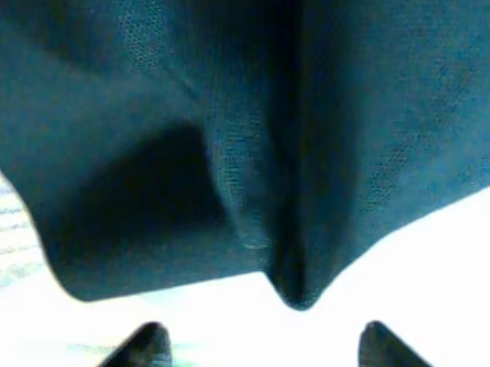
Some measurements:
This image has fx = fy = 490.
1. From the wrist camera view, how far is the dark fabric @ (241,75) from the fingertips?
That's about 0.065 meters.
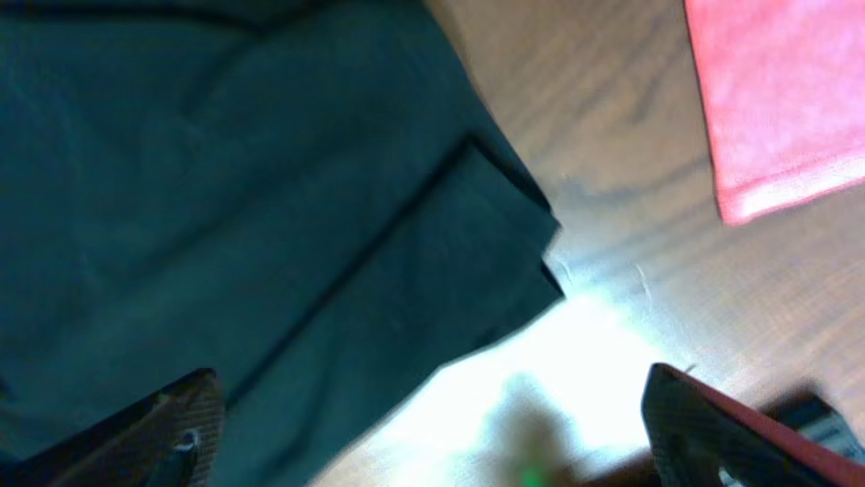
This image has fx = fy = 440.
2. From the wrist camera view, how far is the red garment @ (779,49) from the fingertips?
That's about 0.249 meters.
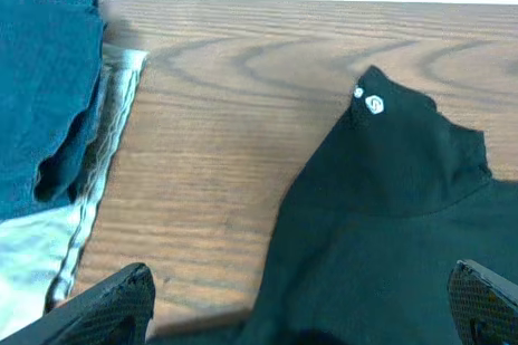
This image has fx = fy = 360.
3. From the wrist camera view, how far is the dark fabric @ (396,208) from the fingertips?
That's about 0.246 meters.
